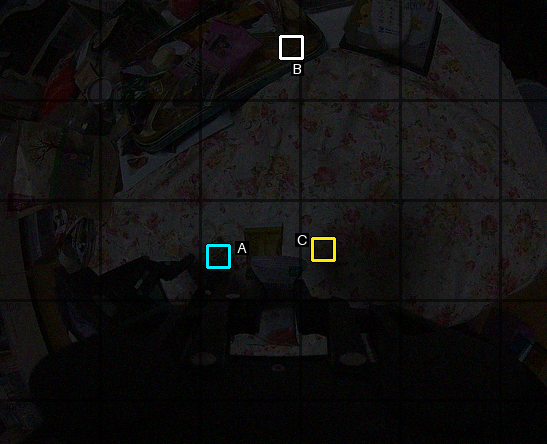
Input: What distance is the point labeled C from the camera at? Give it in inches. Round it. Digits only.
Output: 11
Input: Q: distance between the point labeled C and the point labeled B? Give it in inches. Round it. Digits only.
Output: 10
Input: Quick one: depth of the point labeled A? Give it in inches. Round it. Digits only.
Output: 13
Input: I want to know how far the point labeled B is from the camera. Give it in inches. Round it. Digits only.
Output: 11
